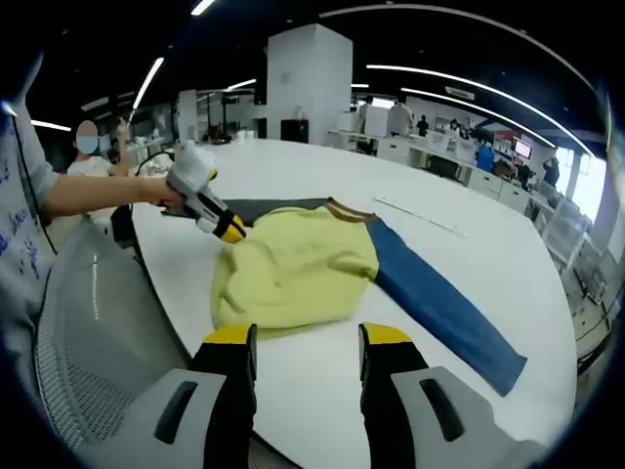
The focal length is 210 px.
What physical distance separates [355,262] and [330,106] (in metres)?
3.13

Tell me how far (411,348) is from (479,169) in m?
2.41

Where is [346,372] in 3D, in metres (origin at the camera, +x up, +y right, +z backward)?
(-0.152, 0.042, -0.191)

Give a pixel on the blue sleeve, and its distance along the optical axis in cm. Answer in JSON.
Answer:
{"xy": [439, 303], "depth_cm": 25.9}

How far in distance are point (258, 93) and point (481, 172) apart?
3.65m

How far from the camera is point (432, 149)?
6.215 ft

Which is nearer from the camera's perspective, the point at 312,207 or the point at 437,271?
the point at 437,271

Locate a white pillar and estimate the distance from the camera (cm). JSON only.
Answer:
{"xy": [308, 83], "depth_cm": 238.0}

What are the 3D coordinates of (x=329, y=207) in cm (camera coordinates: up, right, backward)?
(6.8, 5.1, -50.0)

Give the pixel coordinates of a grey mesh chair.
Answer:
[88, 322]

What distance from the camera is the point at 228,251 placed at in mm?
330

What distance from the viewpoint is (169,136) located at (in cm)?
423.8

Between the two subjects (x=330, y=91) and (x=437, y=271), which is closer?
(x=437, y=271)

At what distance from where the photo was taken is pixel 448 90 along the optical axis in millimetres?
3542

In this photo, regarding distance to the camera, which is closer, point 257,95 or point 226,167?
point 226,167

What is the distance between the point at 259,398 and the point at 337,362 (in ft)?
0.32

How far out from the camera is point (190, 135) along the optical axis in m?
4.56

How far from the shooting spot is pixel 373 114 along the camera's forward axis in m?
2.12

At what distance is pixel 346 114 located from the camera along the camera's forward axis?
2.37 m

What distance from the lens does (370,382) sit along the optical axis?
62 millimetres
